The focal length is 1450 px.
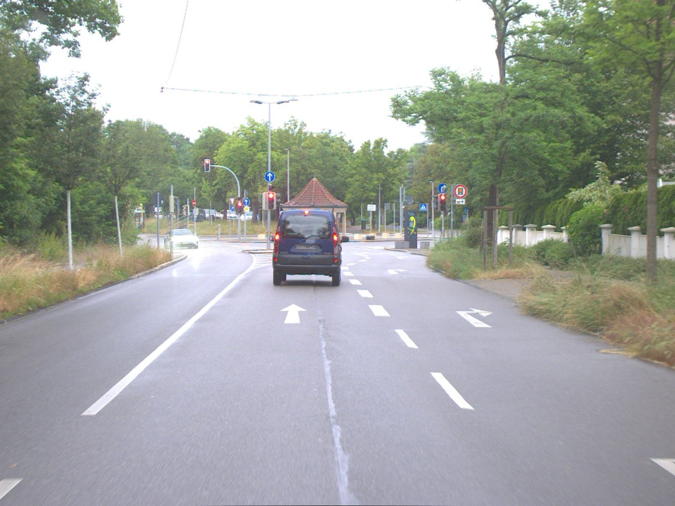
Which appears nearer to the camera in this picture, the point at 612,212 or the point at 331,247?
the point at 331,247

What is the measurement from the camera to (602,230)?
4628cm

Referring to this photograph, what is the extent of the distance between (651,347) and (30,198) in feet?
133

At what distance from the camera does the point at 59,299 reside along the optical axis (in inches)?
1112

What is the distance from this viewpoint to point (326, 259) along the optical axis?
111 feet

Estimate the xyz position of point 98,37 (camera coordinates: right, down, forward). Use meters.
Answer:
(-6.13, -5.49, 36.92)

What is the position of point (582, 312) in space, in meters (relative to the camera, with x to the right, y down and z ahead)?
(3.73, 0.90, 22.02)

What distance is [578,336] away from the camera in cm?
2149

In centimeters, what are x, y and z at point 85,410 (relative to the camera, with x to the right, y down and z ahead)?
(-217, 134, 1242)

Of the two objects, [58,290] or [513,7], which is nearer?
[58,290]

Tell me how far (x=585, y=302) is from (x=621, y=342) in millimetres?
4590

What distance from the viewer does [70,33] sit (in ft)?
127

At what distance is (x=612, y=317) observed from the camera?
68.6ft

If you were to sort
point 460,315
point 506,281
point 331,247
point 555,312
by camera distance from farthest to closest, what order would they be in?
point 506,281 → point 331,247 → point 460,315 → point 555,312

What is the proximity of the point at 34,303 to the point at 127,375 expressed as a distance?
11.2 m

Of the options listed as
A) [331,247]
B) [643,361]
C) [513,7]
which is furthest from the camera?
[513,7]

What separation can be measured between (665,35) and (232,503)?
16.1 m

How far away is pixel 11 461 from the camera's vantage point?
9.68 meters

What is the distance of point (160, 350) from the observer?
18.2 meters

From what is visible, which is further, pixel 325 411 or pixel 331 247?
pixel 331 247

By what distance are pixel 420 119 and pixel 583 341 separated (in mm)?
24449

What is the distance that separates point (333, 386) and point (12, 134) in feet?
39.6

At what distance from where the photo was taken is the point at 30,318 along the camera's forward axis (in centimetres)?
2522
